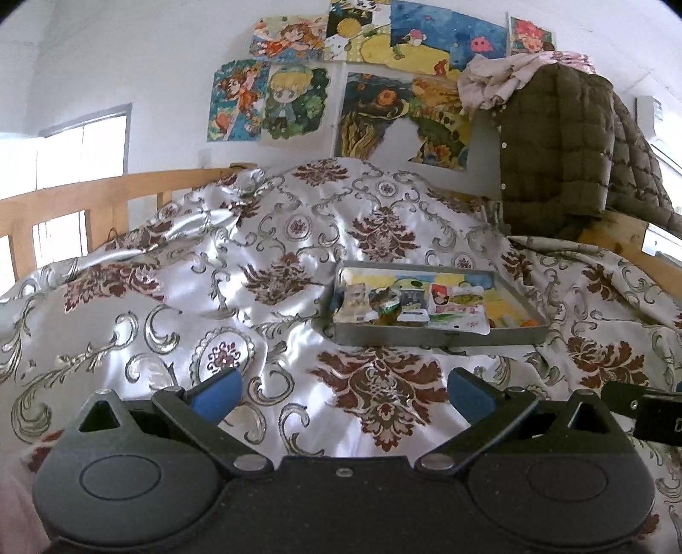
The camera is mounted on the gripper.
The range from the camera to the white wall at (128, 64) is 99 centimetres.
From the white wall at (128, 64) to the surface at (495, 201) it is 183 centimetres.
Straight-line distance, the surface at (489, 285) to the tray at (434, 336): 29 centimetres.
